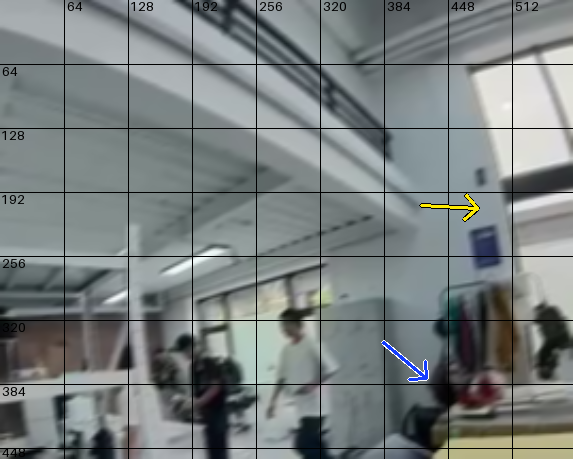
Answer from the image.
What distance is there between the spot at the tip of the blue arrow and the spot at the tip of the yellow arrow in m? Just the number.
2.10

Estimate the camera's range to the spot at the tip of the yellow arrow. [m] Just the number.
3.46

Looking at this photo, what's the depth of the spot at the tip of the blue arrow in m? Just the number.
3.39

